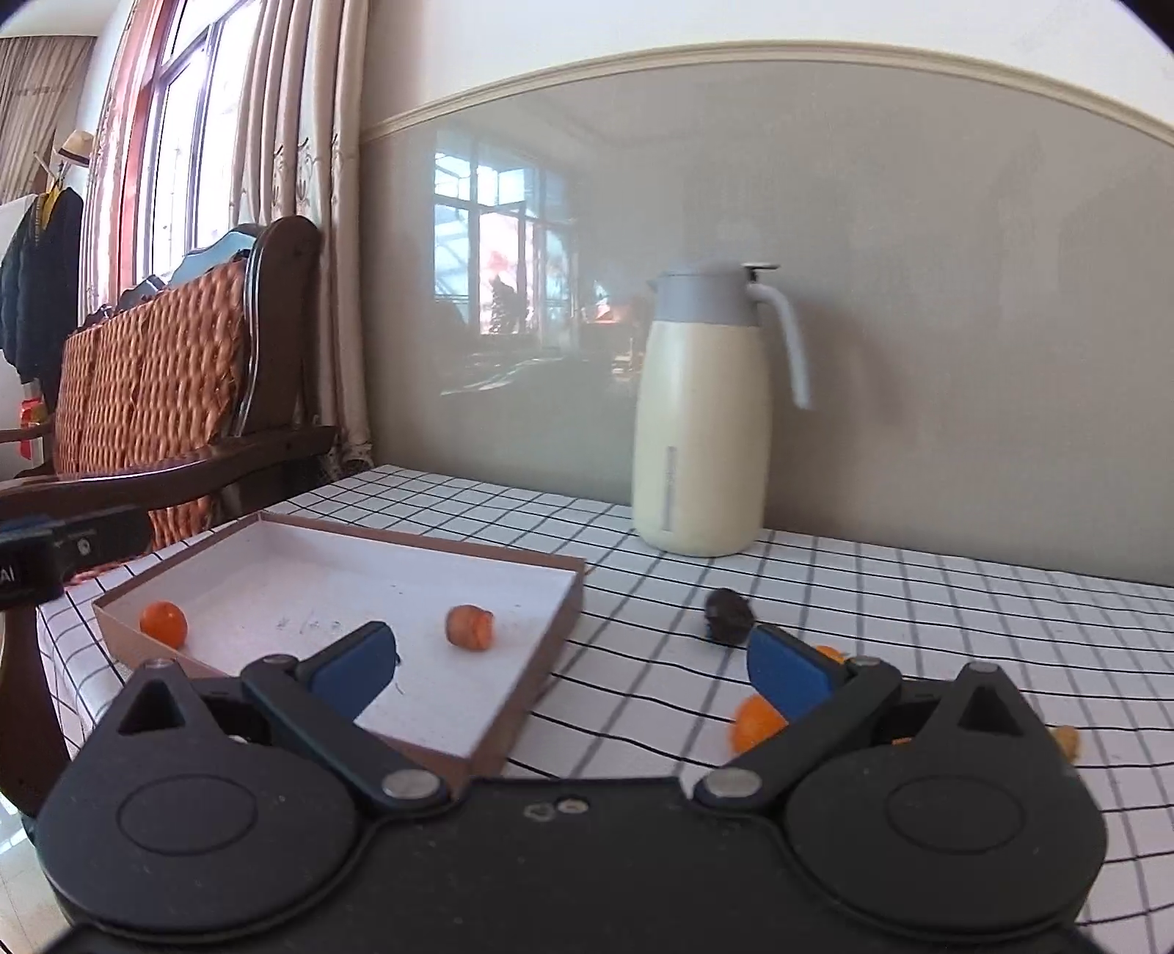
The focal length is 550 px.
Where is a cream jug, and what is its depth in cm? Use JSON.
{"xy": [704, 417], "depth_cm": 47.2}
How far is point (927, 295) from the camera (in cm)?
46.1
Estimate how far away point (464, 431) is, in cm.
77.7
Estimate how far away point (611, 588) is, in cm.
45.7
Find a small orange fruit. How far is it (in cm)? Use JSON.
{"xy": [164, 623], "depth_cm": 31.2}
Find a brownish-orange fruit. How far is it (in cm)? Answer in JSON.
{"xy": [469, 625], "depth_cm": 35.1}
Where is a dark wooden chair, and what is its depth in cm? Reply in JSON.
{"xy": [183, 395], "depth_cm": 75.0}
